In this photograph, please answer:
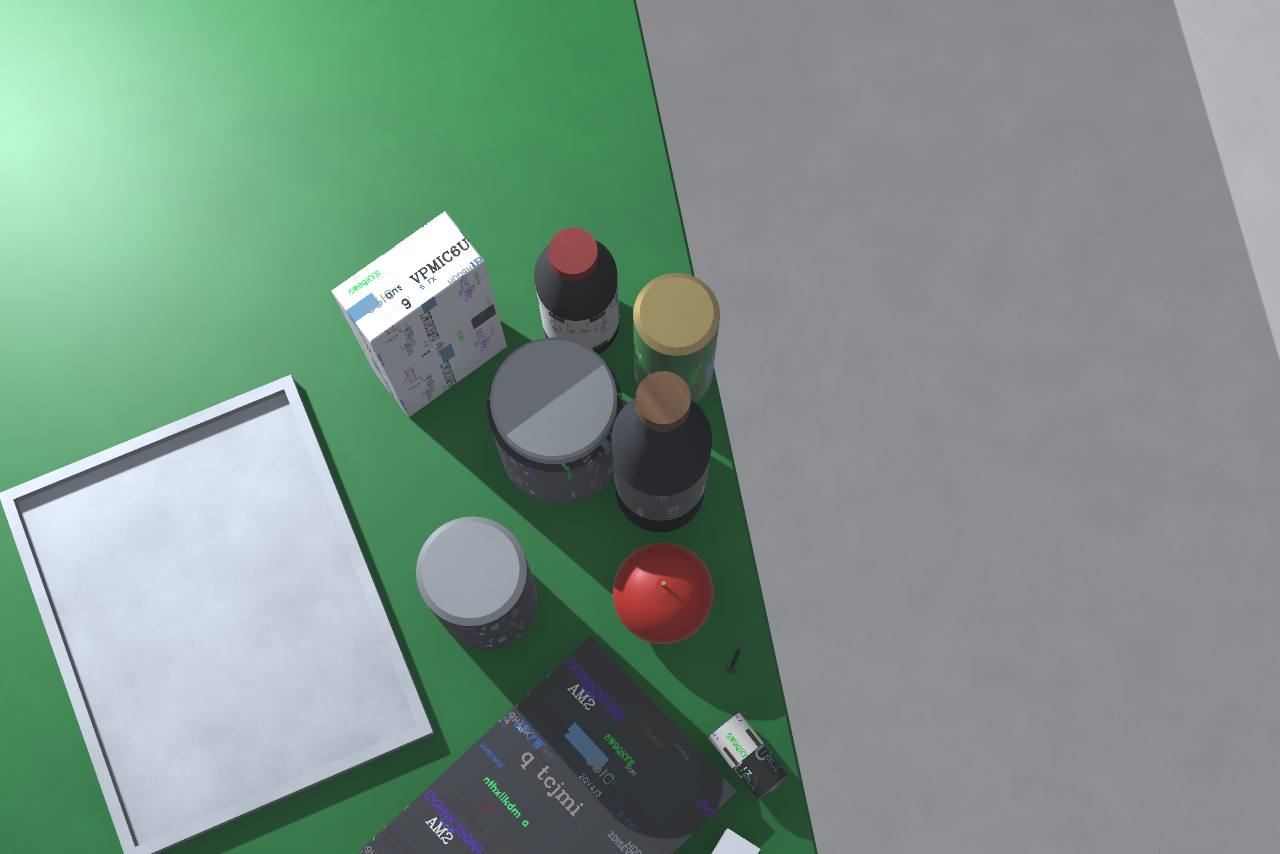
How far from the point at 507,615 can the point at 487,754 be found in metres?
0.117

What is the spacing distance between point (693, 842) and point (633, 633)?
5.45 inches

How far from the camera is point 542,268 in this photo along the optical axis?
1120 millimetres

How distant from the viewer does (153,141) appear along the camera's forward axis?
1.263 m

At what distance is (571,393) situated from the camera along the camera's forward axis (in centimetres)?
109.1

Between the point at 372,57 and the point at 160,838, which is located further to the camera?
the point at 372,57

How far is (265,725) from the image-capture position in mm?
1159

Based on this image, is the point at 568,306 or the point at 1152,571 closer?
the point at 568,306

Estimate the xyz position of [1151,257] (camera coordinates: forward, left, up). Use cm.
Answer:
(190.2, -54.3, 18.0)

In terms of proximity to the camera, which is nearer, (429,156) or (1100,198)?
(429,156)

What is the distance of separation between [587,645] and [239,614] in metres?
0.231

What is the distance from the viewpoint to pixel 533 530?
119.3 cm

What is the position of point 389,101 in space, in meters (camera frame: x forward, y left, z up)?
(1.270, 0.178, 0.231)

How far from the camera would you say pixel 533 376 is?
3.588 feet

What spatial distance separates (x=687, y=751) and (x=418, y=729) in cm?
17.3

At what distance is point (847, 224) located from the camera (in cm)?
191.3

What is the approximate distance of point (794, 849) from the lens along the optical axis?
44.95 inches
